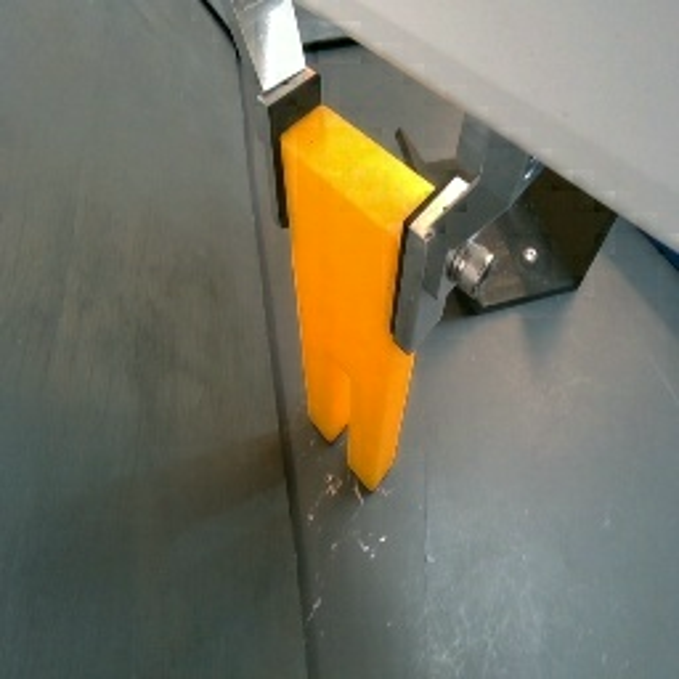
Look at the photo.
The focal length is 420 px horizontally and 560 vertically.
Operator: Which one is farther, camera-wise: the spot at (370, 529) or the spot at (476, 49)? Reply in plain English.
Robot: The spot at (370, 529), it's more distant.
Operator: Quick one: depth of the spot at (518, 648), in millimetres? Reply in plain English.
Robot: I'd estimate 204 mm.
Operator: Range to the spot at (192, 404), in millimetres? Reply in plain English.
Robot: The depth is 210 mm.
